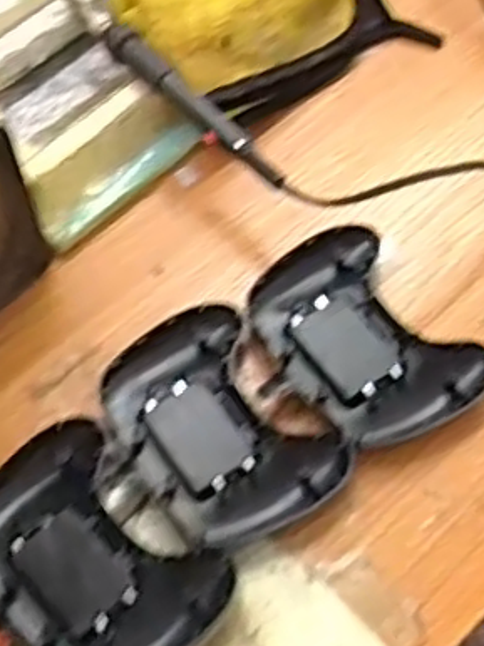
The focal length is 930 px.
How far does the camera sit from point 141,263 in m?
0.530

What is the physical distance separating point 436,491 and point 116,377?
6.61 inches

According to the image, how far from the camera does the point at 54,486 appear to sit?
449 millimetres

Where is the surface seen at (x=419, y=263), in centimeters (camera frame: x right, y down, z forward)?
(9.8, -3.3, 52.8)

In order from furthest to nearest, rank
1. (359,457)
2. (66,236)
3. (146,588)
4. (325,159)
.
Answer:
(325,159), (66,236), (359,457), (146,588)

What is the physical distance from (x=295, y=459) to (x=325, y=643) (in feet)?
0.285

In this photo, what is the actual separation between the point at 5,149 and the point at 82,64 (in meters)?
0.150

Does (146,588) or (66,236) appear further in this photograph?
(66,236)

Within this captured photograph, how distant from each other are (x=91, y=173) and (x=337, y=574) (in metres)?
0.257

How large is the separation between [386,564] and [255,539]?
6.2cm

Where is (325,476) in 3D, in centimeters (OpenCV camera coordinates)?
(4.0, 7.3, 44.8)

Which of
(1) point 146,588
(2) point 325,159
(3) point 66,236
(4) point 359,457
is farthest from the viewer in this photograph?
(2) point 325,159

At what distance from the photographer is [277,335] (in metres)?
0.493

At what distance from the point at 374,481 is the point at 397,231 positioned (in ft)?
0.497

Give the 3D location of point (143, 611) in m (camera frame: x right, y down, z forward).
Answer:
(-0.045, 0.130, 0.418)

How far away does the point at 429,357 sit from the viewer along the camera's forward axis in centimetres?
48.1

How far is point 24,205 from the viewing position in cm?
48.2

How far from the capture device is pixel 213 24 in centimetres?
54.2

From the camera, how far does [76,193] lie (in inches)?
20.68

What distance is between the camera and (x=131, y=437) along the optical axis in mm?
462

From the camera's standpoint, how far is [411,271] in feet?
1.714

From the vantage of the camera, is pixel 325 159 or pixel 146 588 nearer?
pixel 146 588
